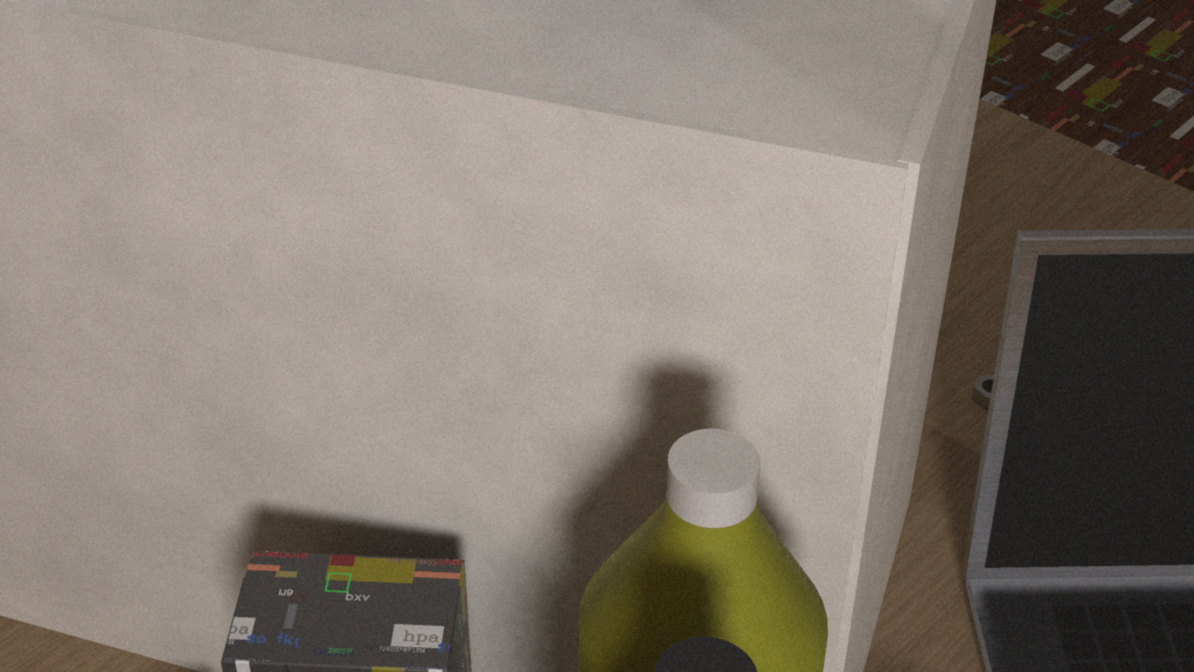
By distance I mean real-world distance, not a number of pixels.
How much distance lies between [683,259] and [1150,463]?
370 millimetres

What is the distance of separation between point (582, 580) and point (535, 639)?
52 mm

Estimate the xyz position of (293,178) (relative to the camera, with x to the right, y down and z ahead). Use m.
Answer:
(-0.114, -0.059, 0.664)

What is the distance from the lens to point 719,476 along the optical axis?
1.860 feet

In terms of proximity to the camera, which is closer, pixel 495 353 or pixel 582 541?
pixel 495 353

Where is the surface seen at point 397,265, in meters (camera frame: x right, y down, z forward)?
(-0.076, -0.027, 0.675)

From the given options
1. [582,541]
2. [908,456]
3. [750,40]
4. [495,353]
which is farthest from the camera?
[908,456]

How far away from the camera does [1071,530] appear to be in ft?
2.996

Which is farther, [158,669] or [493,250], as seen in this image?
[158,669]

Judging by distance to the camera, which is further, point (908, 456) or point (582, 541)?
point (908, 456)

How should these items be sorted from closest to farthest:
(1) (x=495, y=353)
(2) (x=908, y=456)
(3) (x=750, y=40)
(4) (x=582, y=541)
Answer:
(3) (x=750, y=40)
(1) (x=495, y=353)
(4) (x=582, y=541)
(2) (x=908, y=456)

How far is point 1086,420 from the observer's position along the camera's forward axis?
87.2 cm

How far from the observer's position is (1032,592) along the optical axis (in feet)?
3.034

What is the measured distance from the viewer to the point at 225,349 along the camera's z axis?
29.01 inches

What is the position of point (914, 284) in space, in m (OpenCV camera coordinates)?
(0.120, -0.020, 0.668)

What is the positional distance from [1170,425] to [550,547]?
13.07 inches

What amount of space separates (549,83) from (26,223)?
25.0 centimetres

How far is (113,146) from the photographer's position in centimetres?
68.4

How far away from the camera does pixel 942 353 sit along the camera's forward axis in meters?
1.088

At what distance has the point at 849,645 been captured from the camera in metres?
0.744

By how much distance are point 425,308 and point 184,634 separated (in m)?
0.288

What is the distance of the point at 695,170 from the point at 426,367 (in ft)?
0.525

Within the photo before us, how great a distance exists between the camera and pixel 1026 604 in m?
0.919
